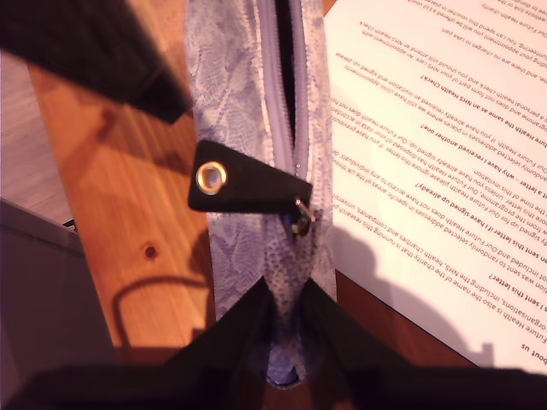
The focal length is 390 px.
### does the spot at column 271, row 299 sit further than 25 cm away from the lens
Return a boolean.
False

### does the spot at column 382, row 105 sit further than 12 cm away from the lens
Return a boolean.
True

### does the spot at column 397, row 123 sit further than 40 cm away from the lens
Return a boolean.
False

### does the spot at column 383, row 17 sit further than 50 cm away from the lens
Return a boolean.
False

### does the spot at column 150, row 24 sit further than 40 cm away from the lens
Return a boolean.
False

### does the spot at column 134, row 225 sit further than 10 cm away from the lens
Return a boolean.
True

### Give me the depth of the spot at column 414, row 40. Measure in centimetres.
Approx. 22.5 cm

